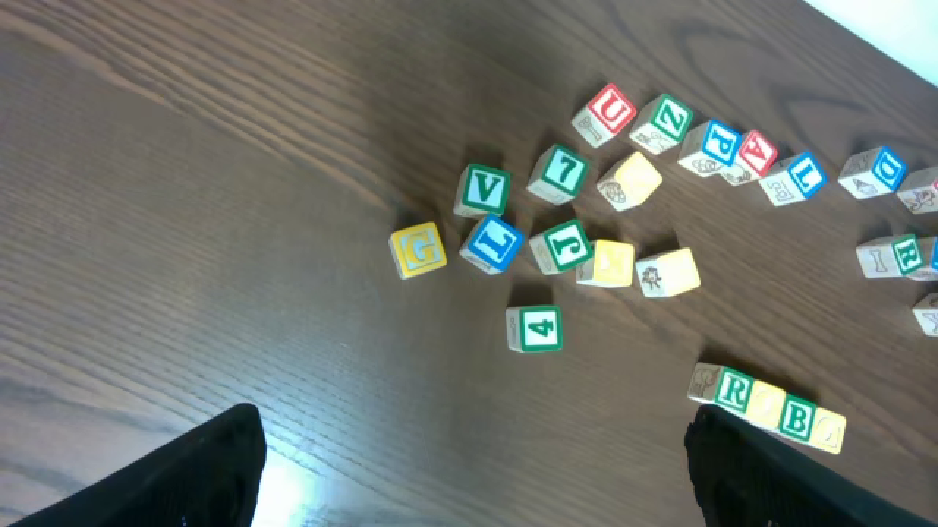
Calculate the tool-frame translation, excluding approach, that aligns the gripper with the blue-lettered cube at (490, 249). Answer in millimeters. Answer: Right: 12 millimeters and down: 60 millimeters.
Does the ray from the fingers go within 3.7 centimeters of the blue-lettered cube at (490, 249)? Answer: No.
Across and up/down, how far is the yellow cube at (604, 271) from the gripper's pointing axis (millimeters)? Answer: Right: 94 millimeters and down: 82 millimeters.
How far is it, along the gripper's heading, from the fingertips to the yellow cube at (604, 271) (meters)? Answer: 0.231 meters.
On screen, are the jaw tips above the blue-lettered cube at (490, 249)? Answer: No.
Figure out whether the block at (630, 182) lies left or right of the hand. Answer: Right.
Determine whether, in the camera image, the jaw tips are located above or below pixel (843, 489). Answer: Above.
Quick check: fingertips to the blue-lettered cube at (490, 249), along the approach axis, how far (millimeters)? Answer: 221 millimeters.
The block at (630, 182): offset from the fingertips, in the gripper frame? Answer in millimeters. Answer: Right: 116 millimeters, down: 27 millimeters and forward: 269 millimeters.
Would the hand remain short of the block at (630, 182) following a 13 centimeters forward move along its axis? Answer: Yes.
